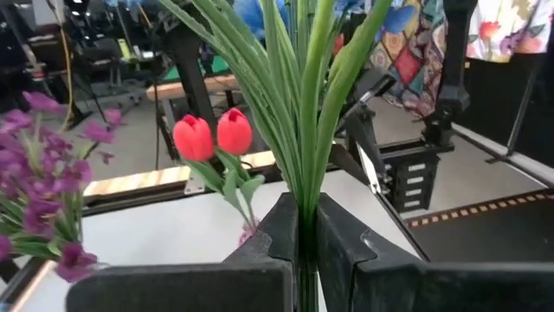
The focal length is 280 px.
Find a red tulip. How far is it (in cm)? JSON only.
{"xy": [191, 130], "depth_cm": 26.3}
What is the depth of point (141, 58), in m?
3.26
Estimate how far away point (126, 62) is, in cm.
330.2
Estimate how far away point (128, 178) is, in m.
0.81
